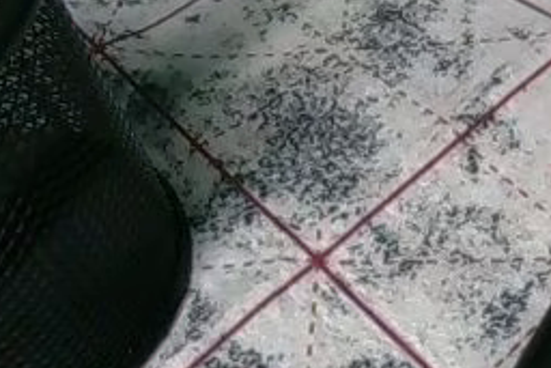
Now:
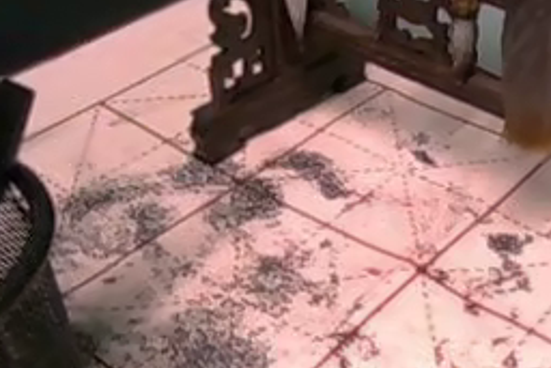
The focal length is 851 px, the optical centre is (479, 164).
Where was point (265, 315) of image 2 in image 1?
[378, 81]
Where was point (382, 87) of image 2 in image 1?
out of view
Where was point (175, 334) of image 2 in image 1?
[266, 96]
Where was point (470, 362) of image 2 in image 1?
out of view
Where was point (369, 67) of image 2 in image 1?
out of view
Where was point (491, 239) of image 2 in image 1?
out of view
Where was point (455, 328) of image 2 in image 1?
out of view
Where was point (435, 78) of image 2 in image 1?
out of view
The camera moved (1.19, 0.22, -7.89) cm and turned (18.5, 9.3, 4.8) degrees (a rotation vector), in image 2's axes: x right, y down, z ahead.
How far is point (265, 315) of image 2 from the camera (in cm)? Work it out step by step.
Match in image 1: (378, 81)
Lens distortion: small
Corrected for the turn = (378, 81) rotated by (-18.5, -9.3, -4.8) degrees = (234, 377)
Parallax in y = 377 − 315 = 62 px
Pixels from centre = 377 − 164 = 213 px
Depth = (focal length × move down − pixels from centre × move ahead) ÷ parallax = (851 × 0.22 − 213 × (-7.89)) ÷ 62 = (187.22 − (-1680.57)) ÷ 62 = 1867.79 ÷ 62 = 30.1 cm
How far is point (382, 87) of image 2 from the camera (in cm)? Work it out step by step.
Match in image 1: out of view, so can't triangulate
Depth ≈ 43.2 cm
